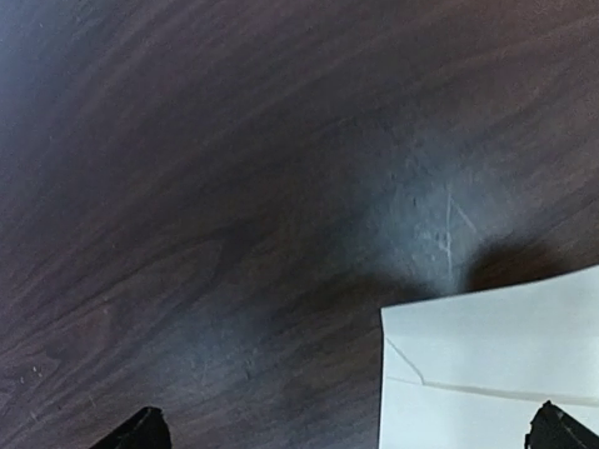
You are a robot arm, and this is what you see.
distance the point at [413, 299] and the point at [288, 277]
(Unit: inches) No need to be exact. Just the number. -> 2
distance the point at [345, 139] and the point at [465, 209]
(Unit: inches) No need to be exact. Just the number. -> 2
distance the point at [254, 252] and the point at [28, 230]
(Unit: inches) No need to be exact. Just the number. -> 7
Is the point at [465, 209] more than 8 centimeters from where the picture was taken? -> yes
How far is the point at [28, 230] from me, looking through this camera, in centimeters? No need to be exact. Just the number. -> 24
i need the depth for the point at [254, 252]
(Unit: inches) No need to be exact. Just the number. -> 7
